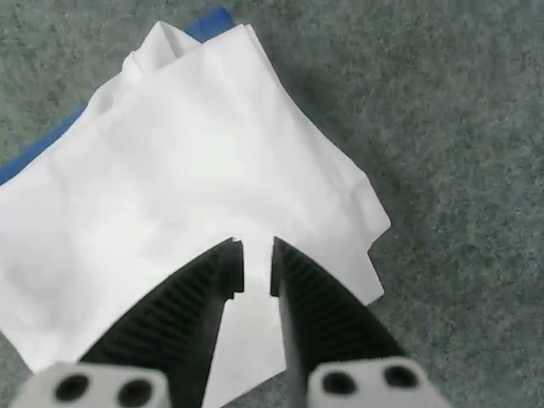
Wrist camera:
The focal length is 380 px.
Q: What distance separates the point at 137,212 from the white shirt @ 170,170 in metres?
A: ~0.024 m
Q: Which is the far one, the point at 15,92 or the point at 116,132?
A: the point at 15,92
Q: nearer the camera? the point at 416,281 or the point at 116,135
A: the point at 116,135
Q: The white shirt @ 170,170: more than 0.07 m from the lens or not? (Y/N)
A: Y
Q: Find the distance between the point at 59,264 and the point at 463,202. Answer in metres.
A: ~0.206 m
Q: Depth to the point at 463,202, please. Answer in metres.
A: ~0.211 m
Q: I want to know how far the point at 59,264 is from the camera. Answer in metres.
A: ~0.176 m
Q: Estimate how far from the lens the point at 137,212 is. Answer in metres.
A: ~0.170 m
